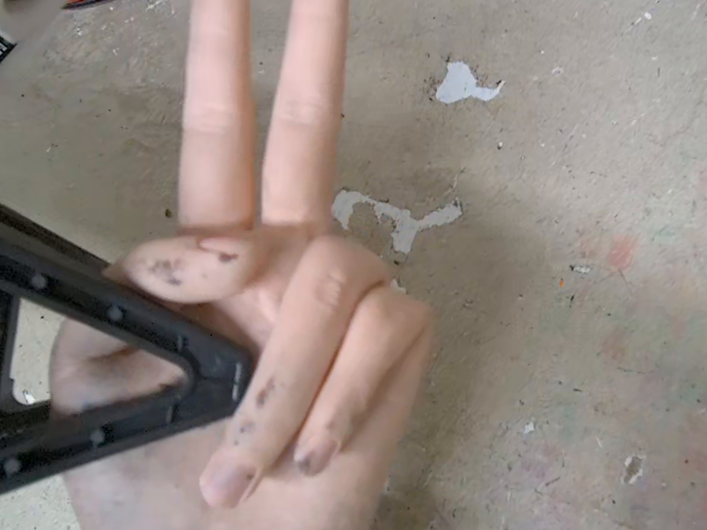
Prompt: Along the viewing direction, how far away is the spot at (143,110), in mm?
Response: 348 millimetres.

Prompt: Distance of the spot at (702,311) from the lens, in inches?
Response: 7.6 inches.

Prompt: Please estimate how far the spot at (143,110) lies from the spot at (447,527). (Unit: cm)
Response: 25.8 centimetres.

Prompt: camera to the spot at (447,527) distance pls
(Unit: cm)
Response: 20.8 centimetres.

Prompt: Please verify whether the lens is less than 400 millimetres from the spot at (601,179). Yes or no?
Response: Yes.

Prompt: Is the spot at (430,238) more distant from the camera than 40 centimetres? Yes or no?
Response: No.

